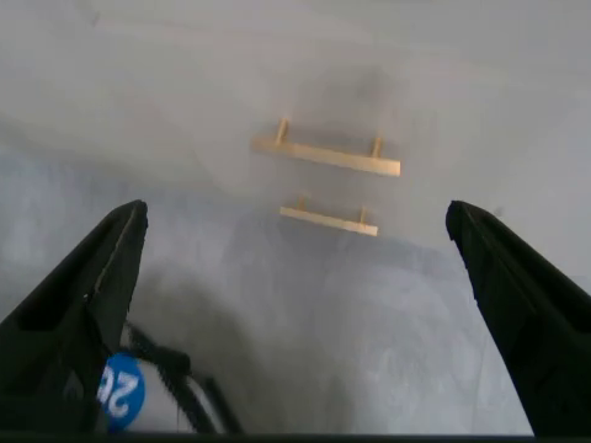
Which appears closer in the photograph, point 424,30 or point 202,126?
point 424,30

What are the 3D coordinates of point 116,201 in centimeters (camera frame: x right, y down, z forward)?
(-39.8, -4.5, 86.5)

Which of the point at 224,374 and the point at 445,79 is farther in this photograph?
the point at 224,374

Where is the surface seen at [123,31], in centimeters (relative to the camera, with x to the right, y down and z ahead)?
(-14.7, -16.3, 33.3)

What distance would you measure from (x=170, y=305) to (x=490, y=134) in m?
0.65

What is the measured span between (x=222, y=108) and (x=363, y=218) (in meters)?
0.30

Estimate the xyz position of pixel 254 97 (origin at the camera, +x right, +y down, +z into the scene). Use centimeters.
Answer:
(-4.0, -11.8, 38.1)

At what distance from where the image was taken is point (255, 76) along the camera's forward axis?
349 millimetres

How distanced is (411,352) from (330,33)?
60.2cm

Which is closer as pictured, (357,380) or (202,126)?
(202,126)

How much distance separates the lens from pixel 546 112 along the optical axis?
1.020 ft

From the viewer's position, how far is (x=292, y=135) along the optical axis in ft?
1.42

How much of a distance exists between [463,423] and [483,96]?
1.931 ft

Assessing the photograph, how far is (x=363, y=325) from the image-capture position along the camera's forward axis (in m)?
0.75

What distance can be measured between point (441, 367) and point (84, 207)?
0.80 meters

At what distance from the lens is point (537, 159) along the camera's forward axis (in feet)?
1.21

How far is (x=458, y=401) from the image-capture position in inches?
27.46

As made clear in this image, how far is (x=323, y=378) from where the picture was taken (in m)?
0.73

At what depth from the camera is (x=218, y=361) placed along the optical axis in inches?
29.66

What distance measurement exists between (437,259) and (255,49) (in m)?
0.59

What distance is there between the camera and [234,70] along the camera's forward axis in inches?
13.70

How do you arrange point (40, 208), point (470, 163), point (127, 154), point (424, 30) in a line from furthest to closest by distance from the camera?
point (40, 208), point (127, 154), point (470, 163), point (424, 30)

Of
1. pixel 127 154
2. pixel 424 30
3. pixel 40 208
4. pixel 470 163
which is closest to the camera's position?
pixel 424 30
